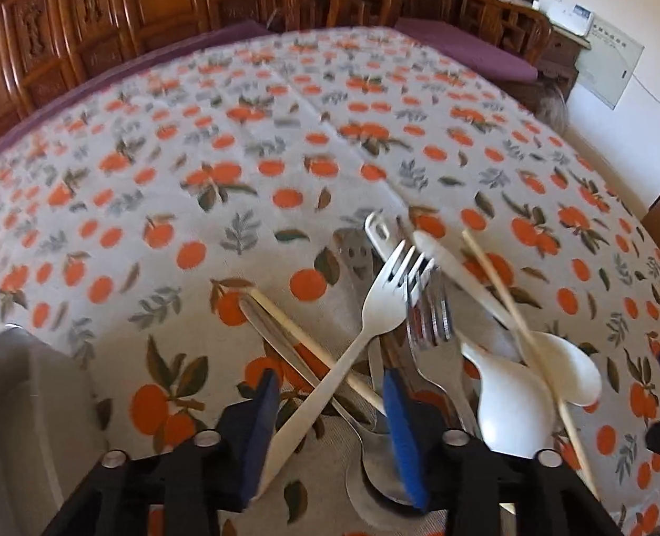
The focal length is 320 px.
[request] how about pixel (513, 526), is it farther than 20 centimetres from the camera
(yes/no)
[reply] no
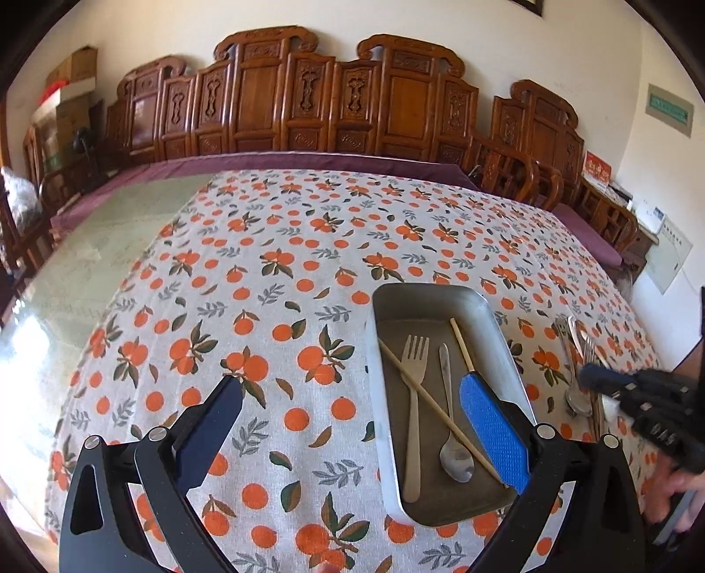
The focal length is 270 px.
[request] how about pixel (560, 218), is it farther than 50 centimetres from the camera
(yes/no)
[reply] yes
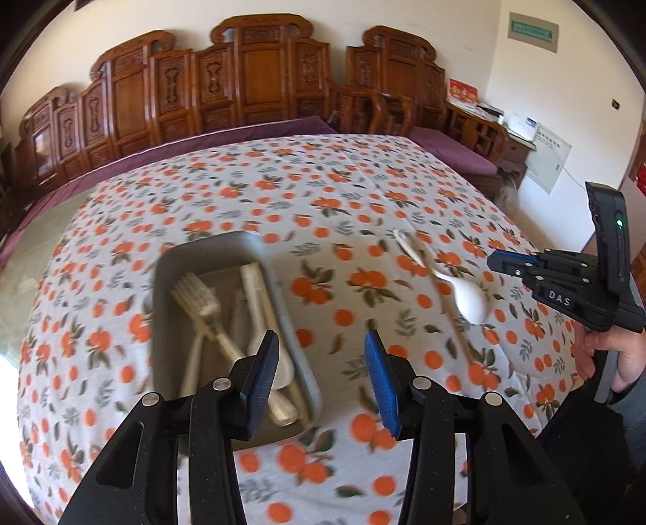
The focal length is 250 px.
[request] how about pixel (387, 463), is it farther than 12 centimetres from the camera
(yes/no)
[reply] yes
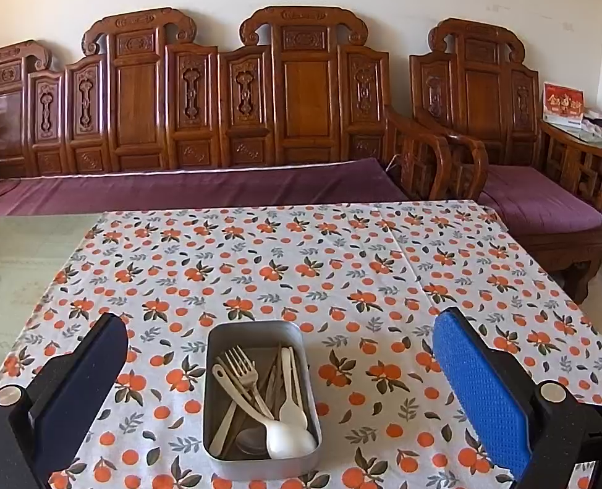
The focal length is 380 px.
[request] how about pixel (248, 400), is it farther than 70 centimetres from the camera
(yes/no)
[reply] no
